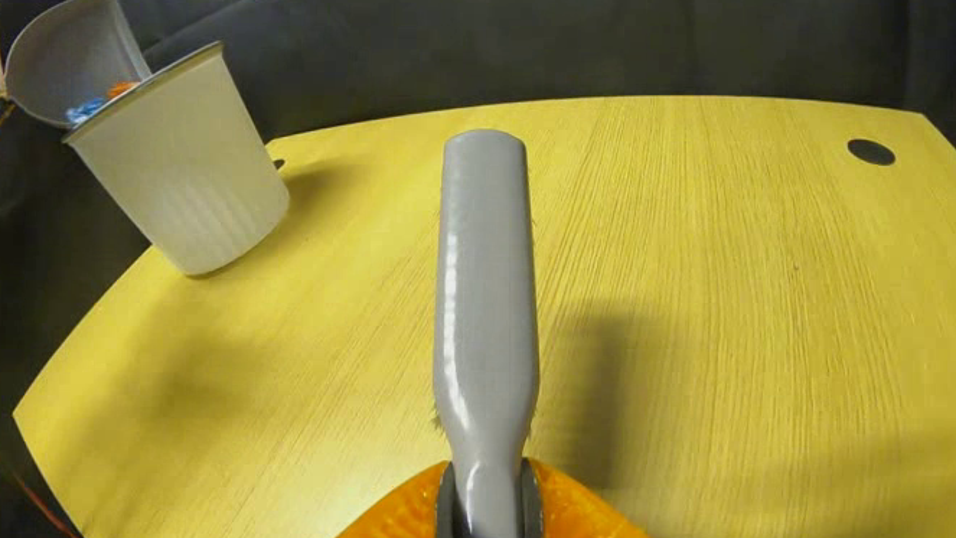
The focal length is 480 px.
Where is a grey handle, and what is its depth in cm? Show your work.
Position in the image: (482, 277)
Edge pixels: (436, 396), (535, 396)
Span in pixels = 535 - 436 = 99 px
Actual span ≈ 2.7 cm
Distance = focal length * actual span / span in pixels = 480 * 2.7 / 99 = 13.1 cm
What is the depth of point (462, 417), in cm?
12.3
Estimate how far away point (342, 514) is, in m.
0.219
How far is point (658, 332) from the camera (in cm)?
24.9
